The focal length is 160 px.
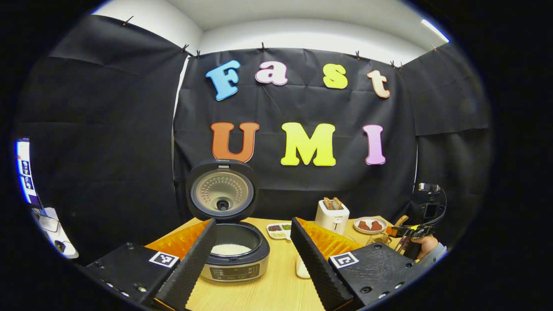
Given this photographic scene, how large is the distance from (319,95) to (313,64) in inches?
10.89

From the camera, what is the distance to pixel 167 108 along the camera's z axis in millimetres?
810

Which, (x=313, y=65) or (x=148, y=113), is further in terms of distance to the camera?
(x=313, y=65)

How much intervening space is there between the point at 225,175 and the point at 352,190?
784mm

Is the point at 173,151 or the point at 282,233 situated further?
the point at 173,151

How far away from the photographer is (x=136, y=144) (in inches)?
25.15

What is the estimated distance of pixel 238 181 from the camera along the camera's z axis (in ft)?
1.519

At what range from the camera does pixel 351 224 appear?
69.9 cm

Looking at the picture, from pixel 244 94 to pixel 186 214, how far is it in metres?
1.001

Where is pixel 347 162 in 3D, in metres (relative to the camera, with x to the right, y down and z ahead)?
(0.425, 0.048, 0.876)

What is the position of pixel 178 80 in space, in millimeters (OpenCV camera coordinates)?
(-678, -603, 845)

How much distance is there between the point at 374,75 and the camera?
86.1 centimetres

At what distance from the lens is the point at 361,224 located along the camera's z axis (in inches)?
25.69

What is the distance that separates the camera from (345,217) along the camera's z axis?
54.7 centimetres

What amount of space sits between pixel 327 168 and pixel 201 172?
69.9 centimetres

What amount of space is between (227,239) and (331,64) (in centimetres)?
124.4

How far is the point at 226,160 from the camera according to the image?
0.415 m

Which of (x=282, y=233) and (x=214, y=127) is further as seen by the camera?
(x=214, y=127)

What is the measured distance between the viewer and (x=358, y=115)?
2.870ft

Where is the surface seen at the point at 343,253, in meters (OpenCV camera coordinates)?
(0.041, 0.064, 0.070)

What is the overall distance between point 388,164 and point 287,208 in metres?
0.706
